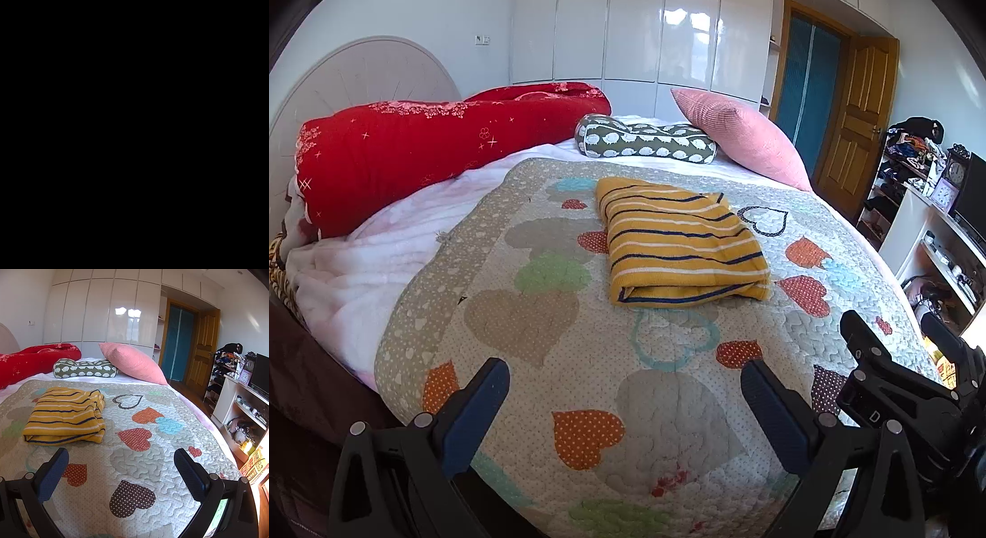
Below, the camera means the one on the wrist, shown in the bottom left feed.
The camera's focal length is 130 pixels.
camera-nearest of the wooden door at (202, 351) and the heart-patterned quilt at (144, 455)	heart-patterned quilt
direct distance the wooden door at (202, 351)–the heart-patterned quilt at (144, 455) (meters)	2.943
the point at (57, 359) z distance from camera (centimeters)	82.6
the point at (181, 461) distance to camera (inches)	3.6
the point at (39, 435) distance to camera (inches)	8.7
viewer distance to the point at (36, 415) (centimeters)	24.2
